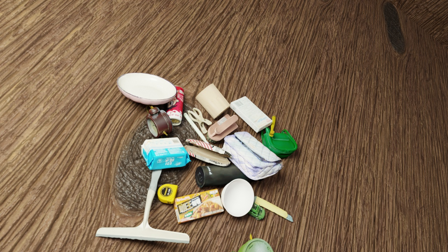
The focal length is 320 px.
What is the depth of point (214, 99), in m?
1.15
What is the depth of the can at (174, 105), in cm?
110.2
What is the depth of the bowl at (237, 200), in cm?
104.1
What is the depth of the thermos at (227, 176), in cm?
108.9
